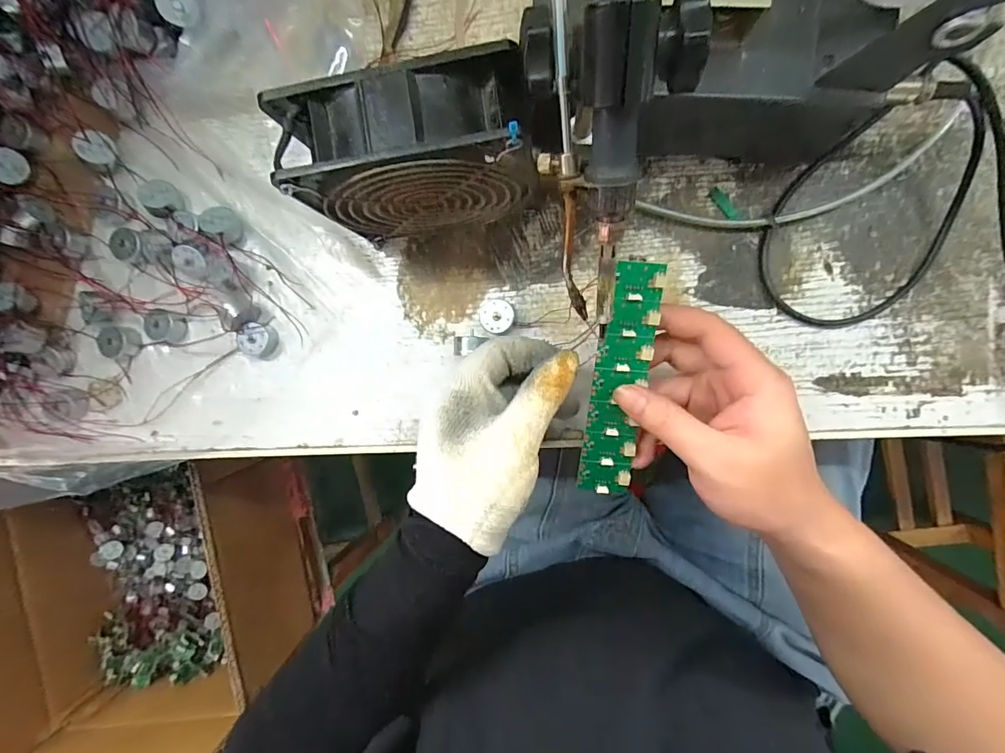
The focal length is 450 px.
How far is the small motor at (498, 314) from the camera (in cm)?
31.0
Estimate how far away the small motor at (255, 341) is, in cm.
32.5
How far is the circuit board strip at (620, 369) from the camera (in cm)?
25.8
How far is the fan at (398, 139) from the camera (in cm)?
25.6
